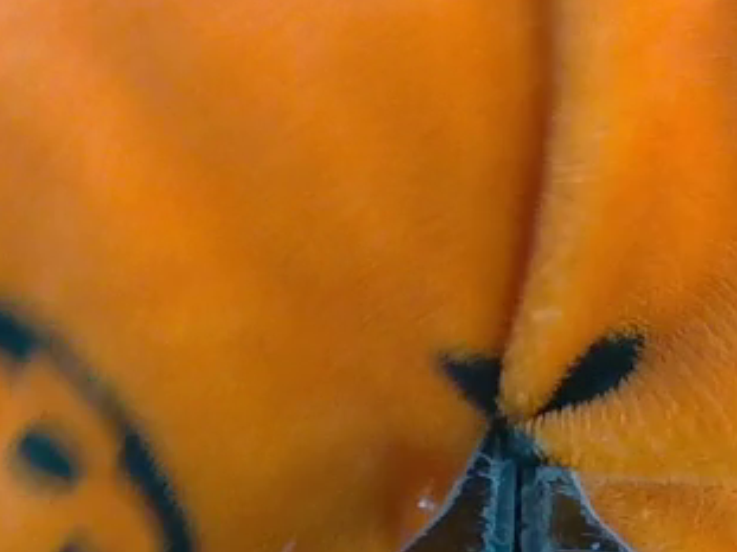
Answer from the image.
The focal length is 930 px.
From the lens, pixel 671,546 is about 12.3 centimeters away.
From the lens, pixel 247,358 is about 13.6 centimeters away.
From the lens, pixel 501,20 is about 12.4 centimeters away.
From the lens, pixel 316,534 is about 13.9 centimeters away.
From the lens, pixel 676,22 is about 11.6 centimeters away.
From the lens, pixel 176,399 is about 13.9 centimeters away.
